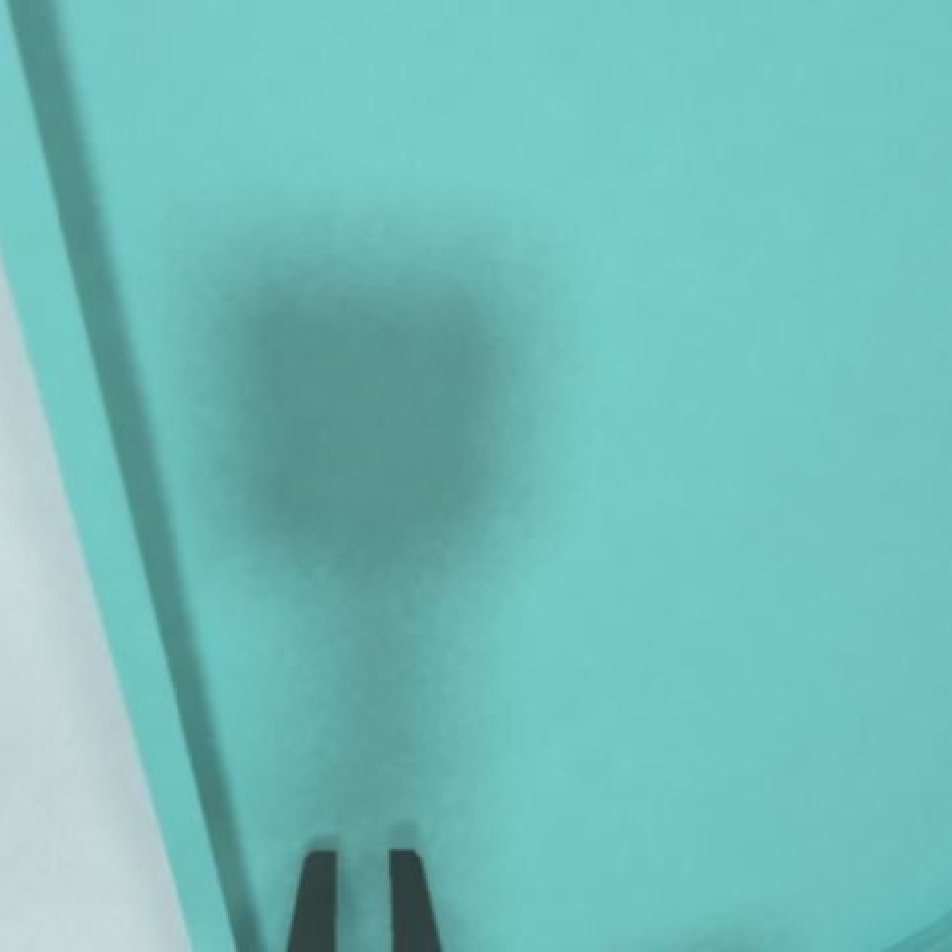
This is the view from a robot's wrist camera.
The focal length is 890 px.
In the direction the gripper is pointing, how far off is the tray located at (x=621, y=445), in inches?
0.6 inches.
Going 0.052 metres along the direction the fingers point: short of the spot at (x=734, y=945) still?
No.
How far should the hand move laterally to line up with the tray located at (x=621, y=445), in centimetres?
Right by 3.0 centimetres.
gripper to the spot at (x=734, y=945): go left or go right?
Right.
